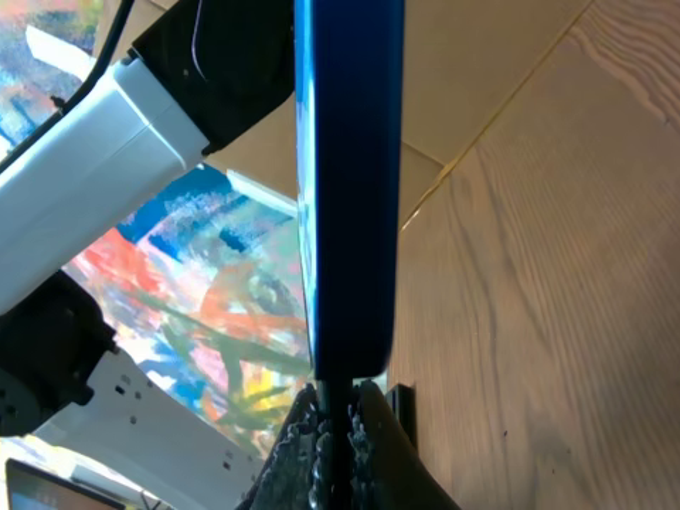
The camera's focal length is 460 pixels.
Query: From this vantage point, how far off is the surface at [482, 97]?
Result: 707 mm
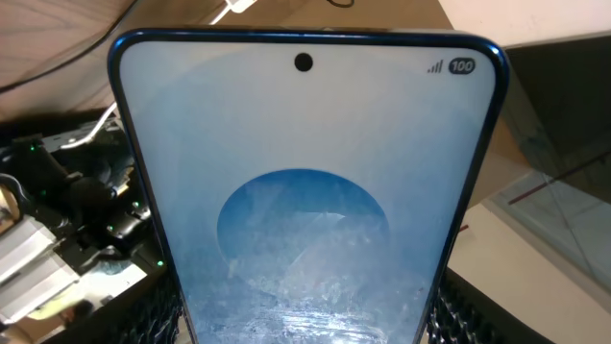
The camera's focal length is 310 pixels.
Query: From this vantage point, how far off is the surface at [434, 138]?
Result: 63 mm
